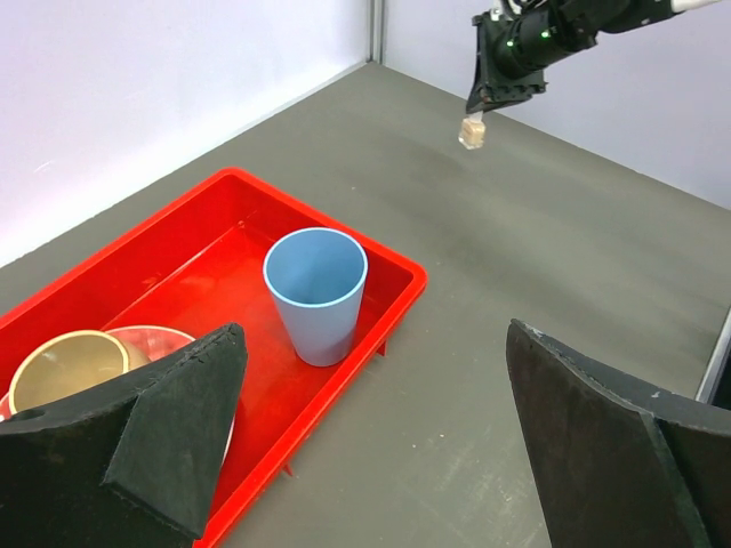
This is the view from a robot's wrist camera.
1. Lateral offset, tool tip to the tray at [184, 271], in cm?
left 22.9cm
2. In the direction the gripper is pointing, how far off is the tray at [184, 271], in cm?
26.5cm
